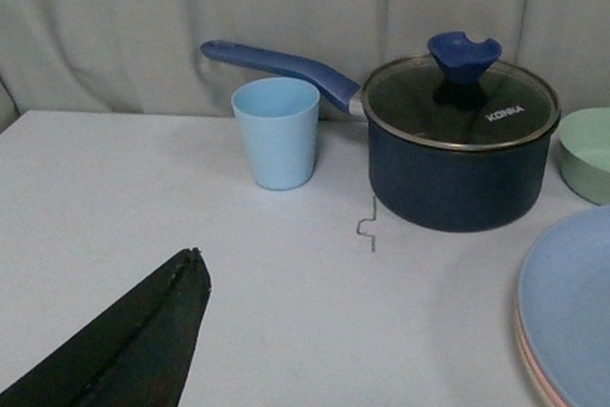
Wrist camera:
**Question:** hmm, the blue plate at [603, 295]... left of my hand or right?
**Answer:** right

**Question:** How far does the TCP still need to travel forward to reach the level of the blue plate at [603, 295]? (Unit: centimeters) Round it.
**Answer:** 23

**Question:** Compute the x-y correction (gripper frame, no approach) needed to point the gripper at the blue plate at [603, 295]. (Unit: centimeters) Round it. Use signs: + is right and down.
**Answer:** [15, 25]

